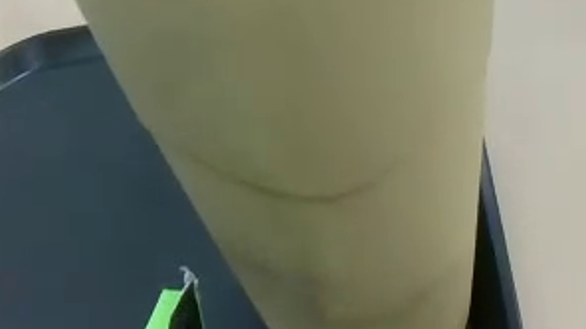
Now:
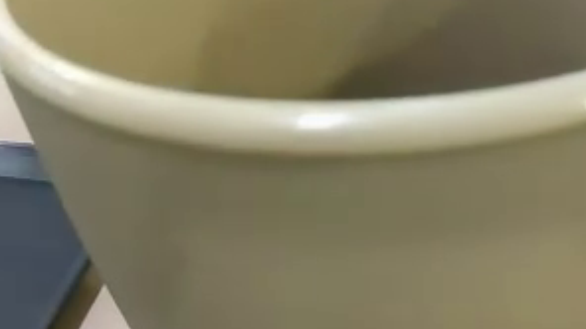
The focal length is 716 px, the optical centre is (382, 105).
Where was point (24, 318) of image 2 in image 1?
hidden
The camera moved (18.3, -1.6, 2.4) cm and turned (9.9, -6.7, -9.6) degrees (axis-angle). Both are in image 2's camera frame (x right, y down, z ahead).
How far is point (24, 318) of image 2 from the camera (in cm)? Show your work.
Match in image 1: hidden, so can't triangulate
Depth by eye ≈ 25.2 cm
